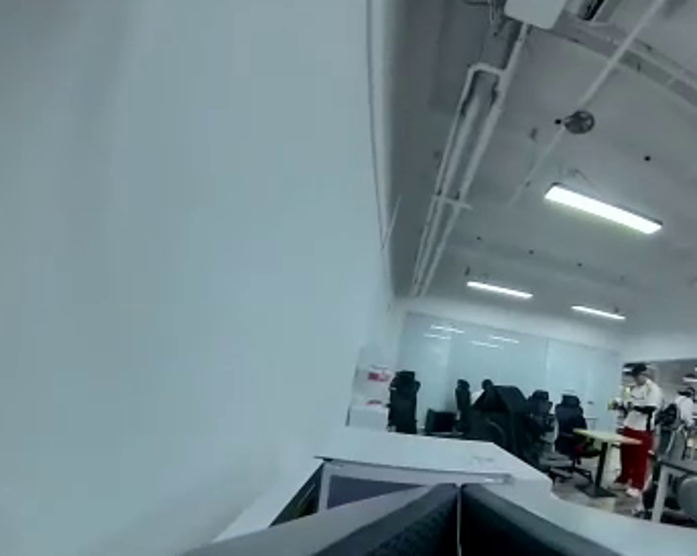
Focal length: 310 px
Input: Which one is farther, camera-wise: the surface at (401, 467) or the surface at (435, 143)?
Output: The surface at (435, 143)
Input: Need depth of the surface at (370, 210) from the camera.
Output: 1.66 m
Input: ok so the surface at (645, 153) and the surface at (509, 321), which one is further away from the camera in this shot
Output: The surface at (509, 321)
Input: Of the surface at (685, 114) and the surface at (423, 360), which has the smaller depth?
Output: The surface at (685, 114)
